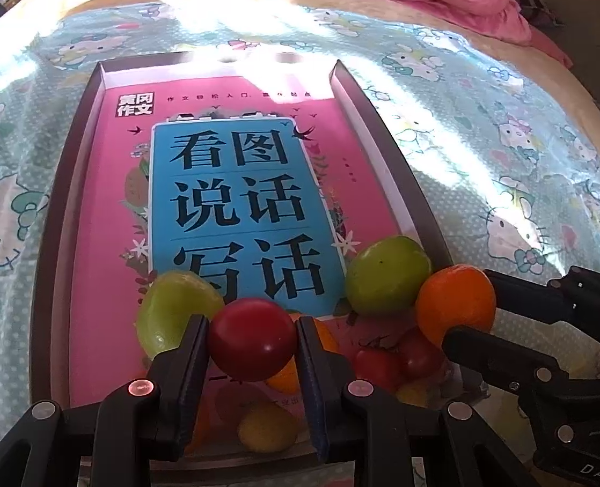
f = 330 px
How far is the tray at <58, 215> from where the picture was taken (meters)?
0.152 m
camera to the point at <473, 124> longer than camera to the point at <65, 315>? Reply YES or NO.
YES
